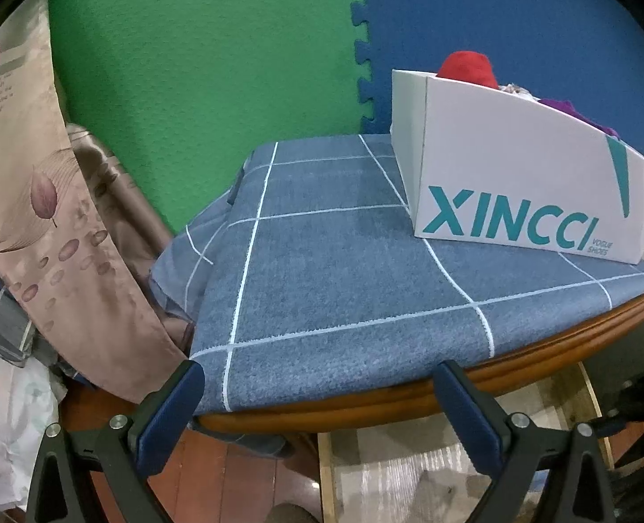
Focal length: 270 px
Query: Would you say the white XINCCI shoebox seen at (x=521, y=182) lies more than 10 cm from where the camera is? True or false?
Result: true
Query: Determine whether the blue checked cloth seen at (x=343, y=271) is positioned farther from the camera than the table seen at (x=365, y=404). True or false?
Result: true
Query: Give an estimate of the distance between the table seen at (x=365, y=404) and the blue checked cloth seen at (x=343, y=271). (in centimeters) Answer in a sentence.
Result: The distance separating the table seen at (x=365, y=404) and the blue checked cloth seen at (x=343, y=271) is roughly 8 cm.
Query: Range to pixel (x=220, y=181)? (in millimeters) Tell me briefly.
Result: Along the camera's viewing axis, pixel (x=220, y=181) is 504 mm out.
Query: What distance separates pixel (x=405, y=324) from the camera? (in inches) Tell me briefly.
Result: In camera coordinates, pixel (x=405, y=324) has a depth of 5 in.
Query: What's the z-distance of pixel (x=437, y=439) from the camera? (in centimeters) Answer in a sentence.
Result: From where the picture was taken, pixel (x=437, y=439) is about 26 cm away.
